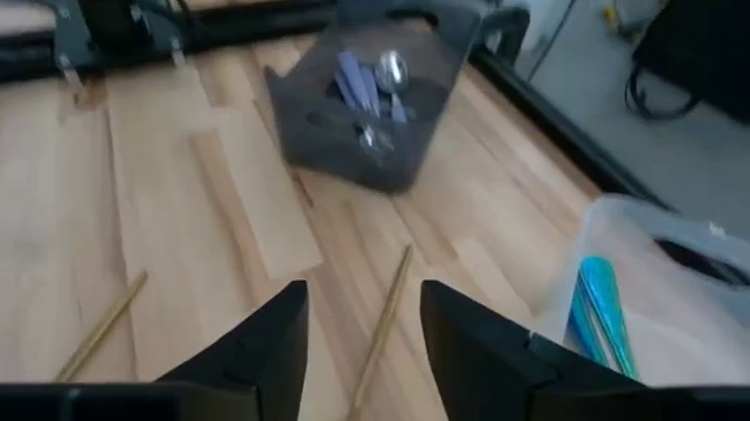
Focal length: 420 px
Prompt: Give the distance from the end effector fingertips to the silver spoons @ x=367, y=89. Reply in plain English.
Response: The Euclidean distance from the gripper fingertips to the silver spoons @ x=367, y=89 is 35.0 centimetres.

Prompt: Give the distance from the end effector fingertips to the teal-handled spoons @ x=597, y=313. Reply in plain English.
Response: The Euclidean distance from the gripper fingertips to the teal-handled spoons @ x=597, y=313 is 22.2 centimetres.

Prompt: Give the distance from the end effector fingertips to the gold spoon @ x=367, y=365. Reply in plain English.
Response: The Euclidean distance from the gripper fingertips to the gold spoon @ x=367, y=365 is 16.7 centimetres.

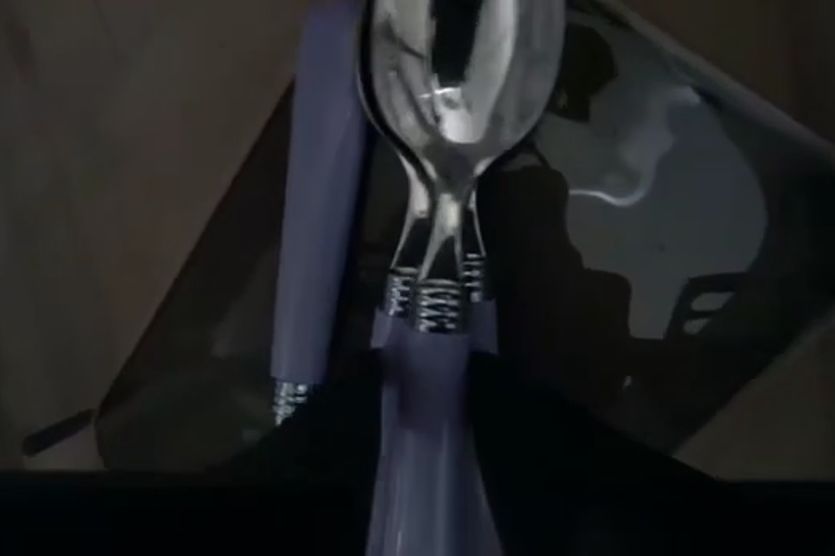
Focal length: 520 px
Prompt: Give the distance from the end effector fingertips to the tub @ x=703, y=238. Reply in plain English.
Response: The Euclidean distance from the gripper fingertips to the tub @ x=703, y=238 is 6.3 centimetres.

Prompt: Give the distance from the end effector fingertips to the silver spoon @ x=456, y=93. Reply in plain English.
Response: The Euclidean distance from the gripper fingertips to the silver spoon @ x=456, y=93 is 5.7 centimetres.

